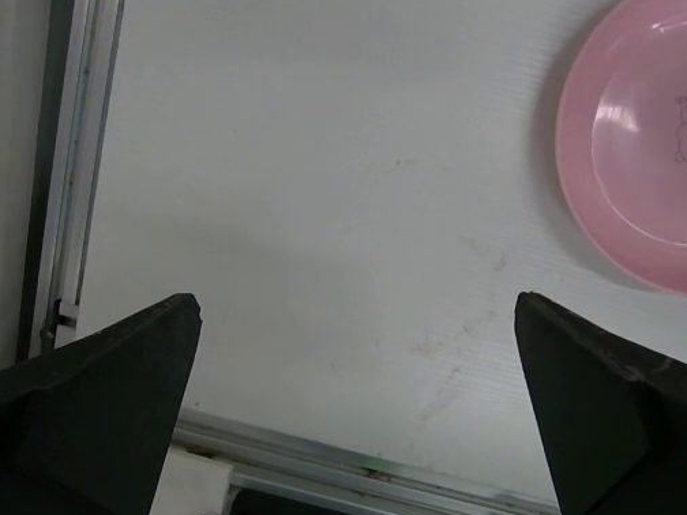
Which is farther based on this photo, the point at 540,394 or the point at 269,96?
the point at 269,96

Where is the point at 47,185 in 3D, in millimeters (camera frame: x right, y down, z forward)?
(-224, -54, 412)

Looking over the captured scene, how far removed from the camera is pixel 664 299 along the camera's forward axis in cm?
34.2

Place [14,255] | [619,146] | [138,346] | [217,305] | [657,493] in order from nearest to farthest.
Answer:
[657,493], [138,346], [619,146], [217,305], [14,255]

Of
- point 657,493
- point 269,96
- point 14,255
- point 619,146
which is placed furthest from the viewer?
point 14,255

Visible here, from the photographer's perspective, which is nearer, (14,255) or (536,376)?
(536,376)

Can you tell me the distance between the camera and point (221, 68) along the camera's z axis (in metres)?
0.349

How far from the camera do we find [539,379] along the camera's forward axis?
0.422 feet

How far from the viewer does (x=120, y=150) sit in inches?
14.53

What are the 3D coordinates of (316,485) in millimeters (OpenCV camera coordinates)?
(-20, 171, 402)

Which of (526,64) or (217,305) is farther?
(217,305)

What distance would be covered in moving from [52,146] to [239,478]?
0.283 meters

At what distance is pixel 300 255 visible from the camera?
1.206ft

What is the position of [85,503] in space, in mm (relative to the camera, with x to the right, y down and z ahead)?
(-46, 44, 97)

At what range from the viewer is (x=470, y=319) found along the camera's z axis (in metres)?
0.361

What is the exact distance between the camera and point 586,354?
0.097 m

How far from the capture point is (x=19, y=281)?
0.439 m

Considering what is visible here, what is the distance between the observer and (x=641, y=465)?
0.078 metres

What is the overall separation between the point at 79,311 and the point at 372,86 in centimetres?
26.4

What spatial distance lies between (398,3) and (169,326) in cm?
27.3

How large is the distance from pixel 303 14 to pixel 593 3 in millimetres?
180

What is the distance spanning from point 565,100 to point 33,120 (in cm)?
38.0

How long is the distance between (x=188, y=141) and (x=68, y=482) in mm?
299
